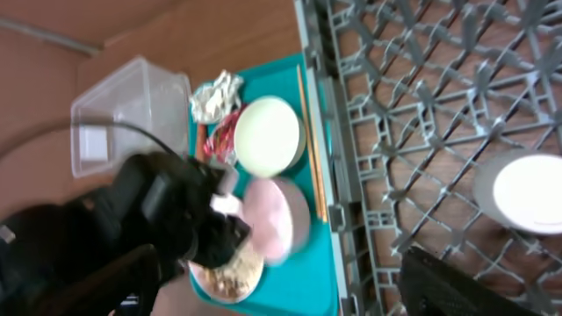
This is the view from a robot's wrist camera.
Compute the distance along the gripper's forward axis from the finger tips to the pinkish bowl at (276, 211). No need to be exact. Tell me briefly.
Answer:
About 0.26 m.
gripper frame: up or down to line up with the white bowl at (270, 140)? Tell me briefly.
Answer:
Move the gripper down.
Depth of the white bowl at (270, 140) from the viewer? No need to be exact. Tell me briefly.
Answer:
I'd estimate 0.43 m.
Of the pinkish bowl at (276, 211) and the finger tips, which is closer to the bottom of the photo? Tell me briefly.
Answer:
The finger tips are closer to the bottom edge than the pinkish bowl at (276, 211).
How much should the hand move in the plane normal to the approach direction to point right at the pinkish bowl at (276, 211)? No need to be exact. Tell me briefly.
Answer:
Go 0.01 m to the left and 0.17 m down.
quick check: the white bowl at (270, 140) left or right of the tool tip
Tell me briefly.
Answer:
I'd say left.
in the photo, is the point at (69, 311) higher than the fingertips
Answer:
No.
